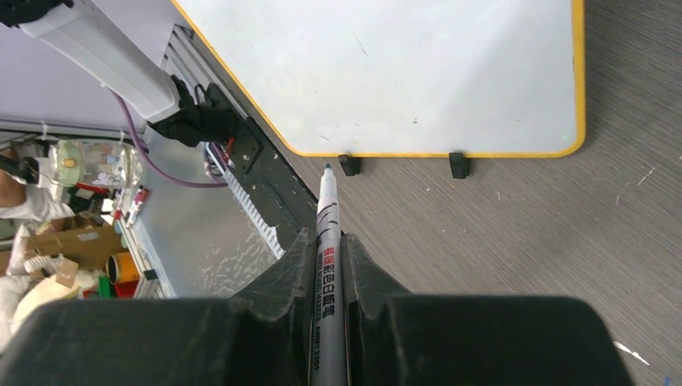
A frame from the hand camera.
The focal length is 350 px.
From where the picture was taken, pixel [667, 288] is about 275 mm away.
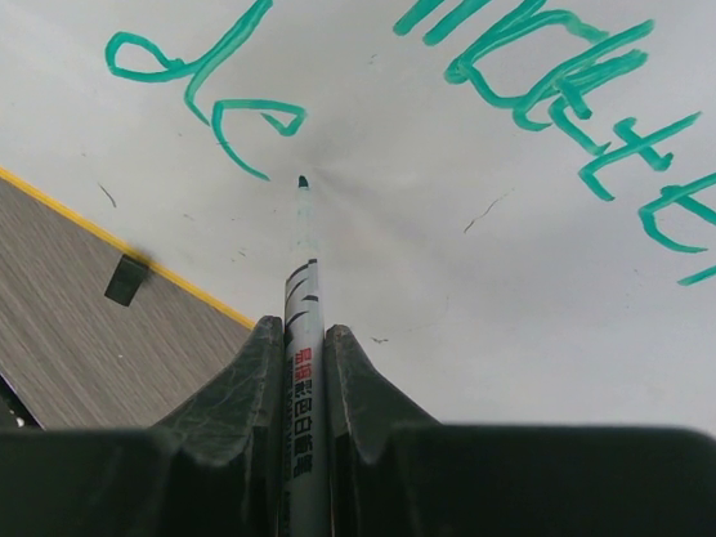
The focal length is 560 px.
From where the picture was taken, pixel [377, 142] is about 167 mm away.
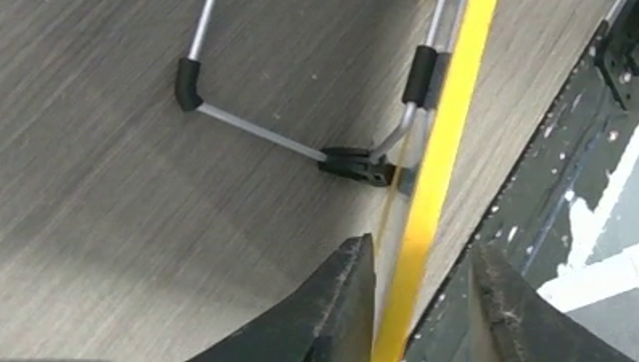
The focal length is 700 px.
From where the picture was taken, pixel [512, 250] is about 528 mm away.
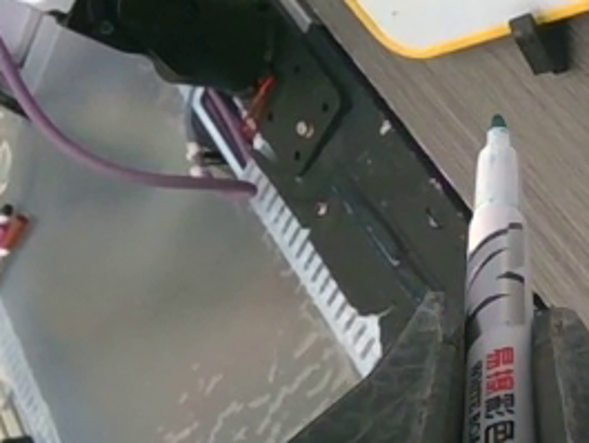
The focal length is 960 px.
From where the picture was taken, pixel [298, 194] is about 648 mm away.
